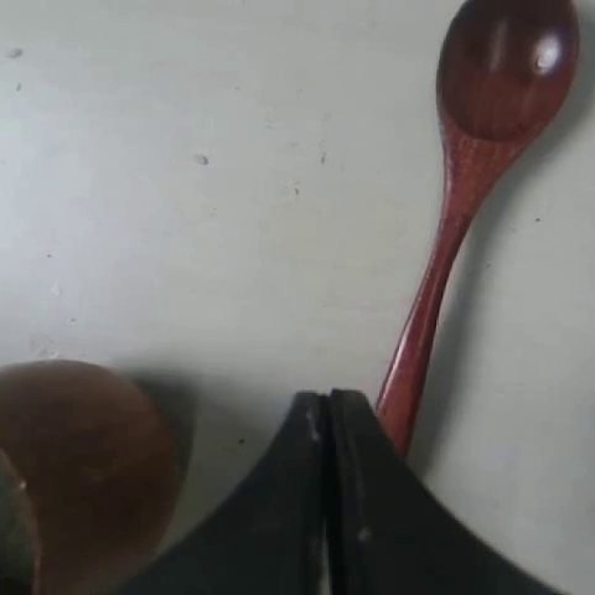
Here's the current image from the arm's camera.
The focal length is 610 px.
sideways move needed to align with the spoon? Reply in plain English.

Compared with the fingertips, the spoon sits off to the side by 5.4cm to the right.

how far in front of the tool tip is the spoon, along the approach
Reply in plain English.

Looking down the gripper's axis, the fingertips are behind the spoon by 9.0cm.

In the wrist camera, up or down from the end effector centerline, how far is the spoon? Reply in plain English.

Relative to where the jaws point in the wrist view, the spoon is 7.0cm up.

